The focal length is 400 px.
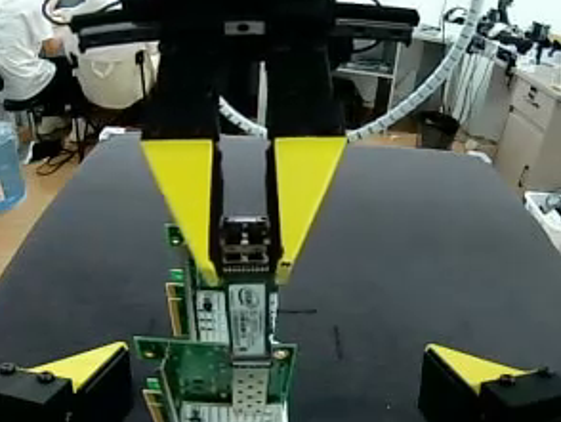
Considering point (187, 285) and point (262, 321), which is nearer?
point (262, 321)

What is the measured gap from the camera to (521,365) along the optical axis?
0.31 meters

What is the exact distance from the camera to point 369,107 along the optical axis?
2.79 metres

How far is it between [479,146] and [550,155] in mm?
892

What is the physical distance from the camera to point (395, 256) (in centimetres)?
43.7

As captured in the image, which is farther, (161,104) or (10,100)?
(10,100)

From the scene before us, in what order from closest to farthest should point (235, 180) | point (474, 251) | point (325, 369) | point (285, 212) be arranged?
point (285, 212) < point (325, 369) < point (474, 251) < point (235, 180)

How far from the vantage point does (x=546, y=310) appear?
372mm

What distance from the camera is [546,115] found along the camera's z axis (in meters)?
1.55

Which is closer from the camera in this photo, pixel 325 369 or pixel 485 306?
pixel 325 369

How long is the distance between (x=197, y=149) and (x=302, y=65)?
5.3 cm

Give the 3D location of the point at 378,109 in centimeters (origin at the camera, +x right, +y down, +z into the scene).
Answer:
(70.4, -72.0, 275.2)

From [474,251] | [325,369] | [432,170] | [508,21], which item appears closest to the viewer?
[325,369]

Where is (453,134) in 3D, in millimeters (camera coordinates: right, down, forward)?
(1053, -461, 2261)

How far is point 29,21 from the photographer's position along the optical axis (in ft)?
5.66

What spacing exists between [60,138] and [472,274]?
8.104ft

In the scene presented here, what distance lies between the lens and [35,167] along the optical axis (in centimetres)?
201.4

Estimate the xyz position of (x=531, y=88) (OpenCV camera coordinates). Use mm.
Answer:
(1244, -597, 1641)

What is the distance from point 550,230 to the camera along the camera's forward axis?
5.012 ft

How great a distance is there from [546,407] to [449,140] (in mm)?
2470

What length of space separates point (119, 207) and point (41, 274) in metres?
0.14

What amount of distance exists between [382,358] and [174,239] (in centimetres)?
21.3

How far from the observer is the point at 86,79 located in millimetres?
1812
